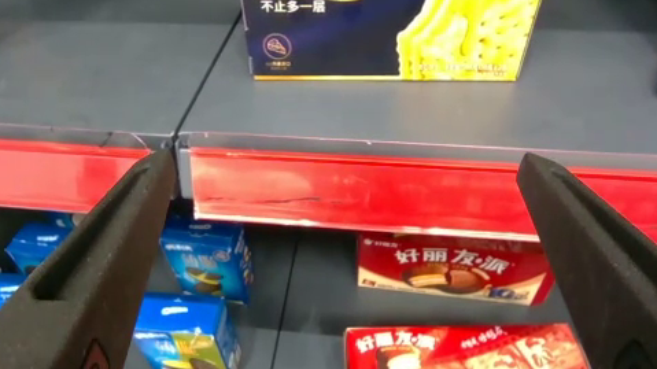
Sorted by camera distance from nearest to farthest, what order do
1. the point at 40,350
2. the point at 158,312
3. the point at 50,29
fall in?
the point at 40,350 < the point at 50,29 < the point at 158,312

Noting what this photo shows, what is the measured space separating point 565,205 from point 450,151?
0.512ft

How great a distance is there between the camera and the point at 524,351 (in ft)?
1.645

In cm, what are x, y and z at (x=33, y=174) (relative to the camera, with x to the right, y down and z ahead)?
(-17.6, -0.6, 26.2)

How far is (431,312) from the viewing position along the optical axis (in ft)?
2.056

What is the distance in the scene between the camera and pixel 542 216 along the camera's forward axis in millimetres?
114

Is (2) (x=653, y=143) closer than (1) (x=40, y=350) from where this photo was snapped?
No

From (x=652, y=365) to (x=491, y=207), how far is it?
190 millimetres

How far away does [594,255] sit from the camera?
0.301ft

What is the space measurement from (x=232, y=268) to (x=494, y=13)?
0.434m

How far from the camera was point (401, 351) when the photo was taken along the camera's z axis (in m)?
0.500

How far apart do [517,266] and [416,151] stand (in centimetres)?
41.6

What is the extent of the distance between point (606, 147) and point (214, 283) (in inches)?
19.10

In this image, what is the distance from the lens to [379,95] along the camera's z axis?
29.4 centimetres

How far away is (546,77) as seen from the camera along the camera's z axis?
311 mm

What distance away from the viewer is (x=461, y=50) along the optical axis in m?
0.301

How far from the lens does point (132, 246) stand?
3.63 inches

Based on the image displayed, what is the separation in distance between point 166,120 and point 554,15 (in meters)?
0.329

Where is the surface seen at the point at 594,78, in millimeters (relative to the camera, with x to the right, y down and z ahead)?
(184, -73, 312)

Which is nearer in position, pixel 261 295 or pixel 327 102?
pixel 327 102

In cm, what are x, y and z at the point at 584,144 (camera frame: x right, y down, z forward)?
(14.9, -2.3, 26.2)

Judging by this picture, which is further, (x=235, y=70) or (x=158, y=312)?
(x=158, y=312)

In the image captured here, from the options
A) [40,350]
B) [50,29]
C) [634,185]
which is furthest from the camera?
[50,29]
